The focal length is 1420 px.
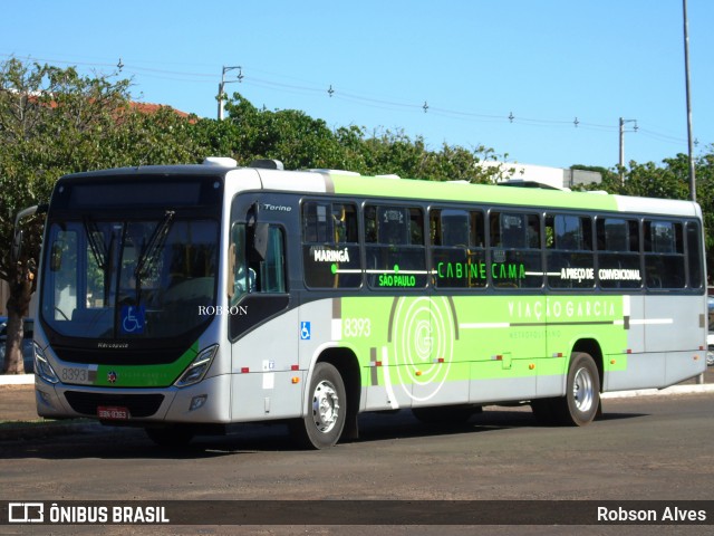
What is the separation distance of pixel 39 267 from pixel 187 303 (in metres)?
2.17

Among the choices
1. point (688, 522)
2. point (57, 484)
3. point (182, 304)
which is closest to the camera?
point (688, 522)

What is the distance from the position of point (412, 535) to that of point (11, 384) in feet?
59.7

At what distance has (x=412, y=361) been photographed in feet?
58.9

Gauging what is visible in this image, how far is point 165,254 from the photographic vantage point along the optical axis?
1548cm

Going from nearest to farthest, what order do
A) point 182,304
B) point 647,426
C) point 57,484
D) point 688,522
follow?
point 688,522, point 57,484, point 182,304, point 647,426

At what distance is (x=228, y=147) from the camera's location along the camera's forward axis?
45156mm

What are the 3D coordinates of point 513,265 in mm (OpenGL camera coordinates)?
(2196, 39, -19922)

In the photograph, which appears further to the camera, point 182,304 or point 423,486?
point 182,304

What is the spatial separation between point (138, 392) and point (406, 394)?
396 cm

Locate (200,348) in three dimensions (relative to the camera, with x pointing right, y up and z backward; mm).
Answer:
(-1664, -859, -15102)

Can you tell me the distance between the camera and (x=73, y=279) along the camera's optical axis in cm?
1587

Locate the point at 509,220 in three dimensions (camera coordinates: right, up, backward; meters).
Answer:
(2.14, 0.67, -20.00)

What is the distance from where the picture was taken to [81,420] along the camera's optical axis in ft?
64.1

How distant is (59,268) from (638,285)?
9.95 meters

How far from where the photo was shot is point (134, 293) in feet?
50.7

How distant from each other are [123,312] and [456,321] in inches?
200

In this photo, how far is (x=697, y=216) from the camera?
78.8 feet

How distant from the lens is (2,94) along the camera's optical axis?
31.7m

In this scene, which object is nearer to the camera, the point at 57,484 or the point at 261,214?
the point at 57,484

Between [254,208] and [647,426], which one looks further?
[647,426]

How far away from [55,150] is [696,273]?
43.4 feet

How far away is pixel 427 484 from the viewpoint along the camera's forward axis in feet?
42.2
